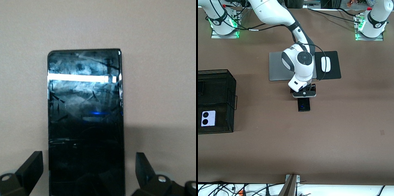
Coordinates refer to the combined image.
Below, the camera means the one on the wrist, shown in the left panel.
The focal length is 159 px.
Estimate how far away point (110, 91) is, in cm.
14.6
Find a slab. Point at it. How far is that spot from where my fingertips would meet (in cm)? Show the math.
Where the fingertips would meet: pixel (90, 156), depth ≈ 16.4 cm
Slab: pixel (85, 122), depth ≈ 14.5 cm
Forward = object depth - fingertip depth = 14.5 - 16.4 = -1.9 cm
Right of the fingertips ≈ -0.3 cm
Down from the fingertips ≈ -3.8 cm
Distance = sqrt(forward^2 + right^2 + down^2) = sqrt((-1.9)^2 + (-0.3)^2 + (-3.8)^2) = 4.3 cm
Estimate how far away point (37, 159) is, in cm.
13.7
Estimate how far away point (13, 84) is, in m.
0.162
